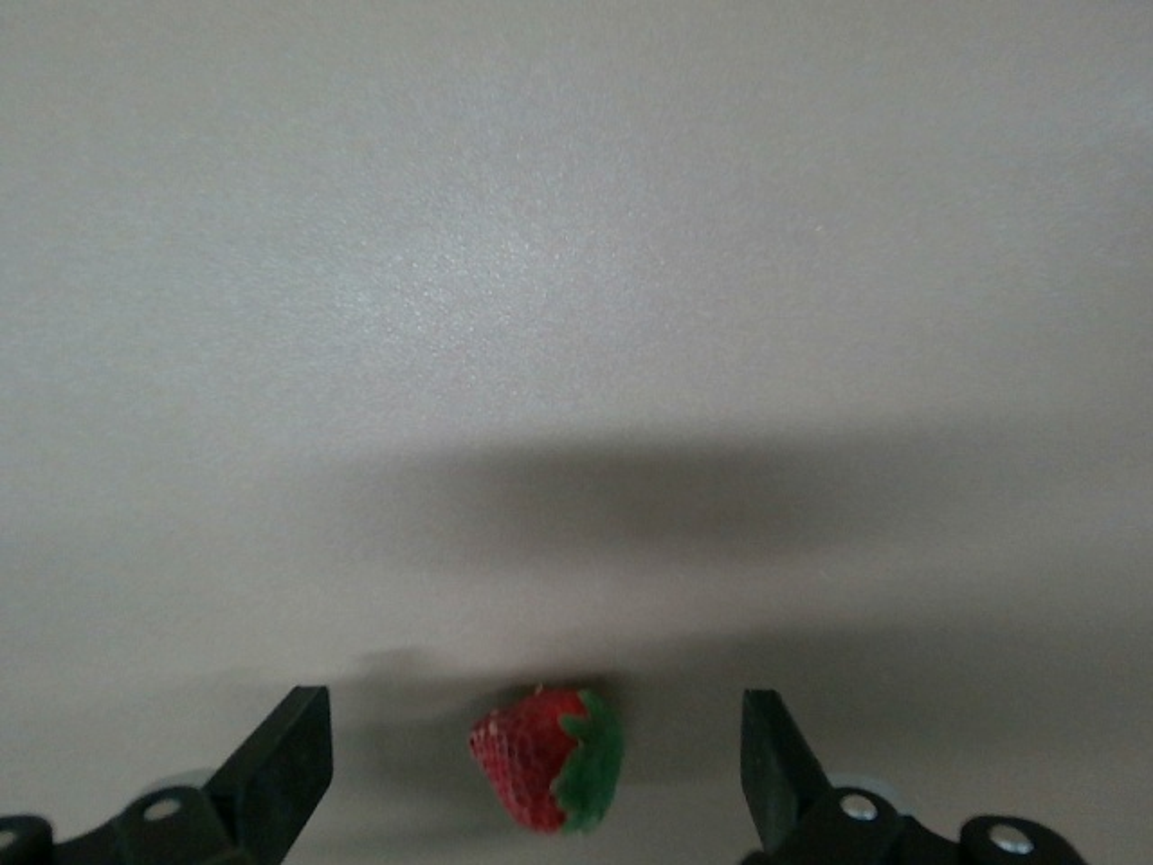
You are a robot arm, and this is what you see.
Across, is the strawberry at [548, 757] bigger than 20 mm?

yep

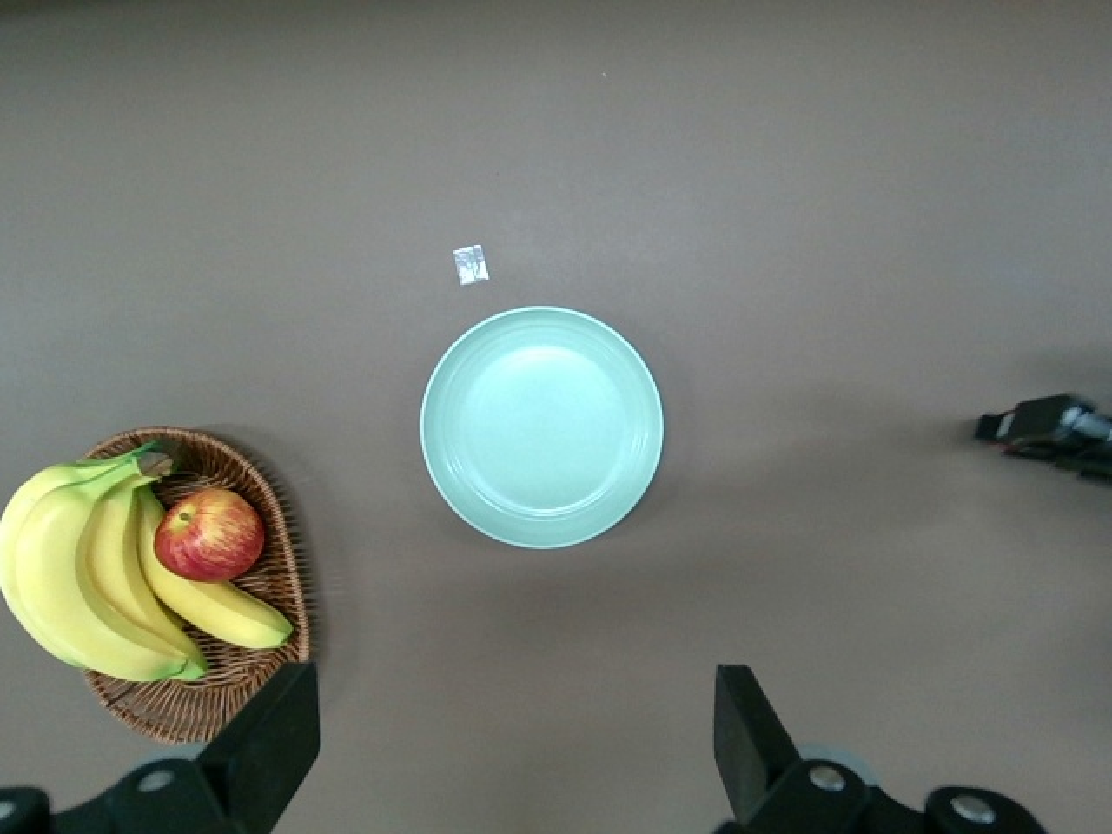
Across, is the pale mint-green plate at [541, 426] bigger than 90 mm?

yep

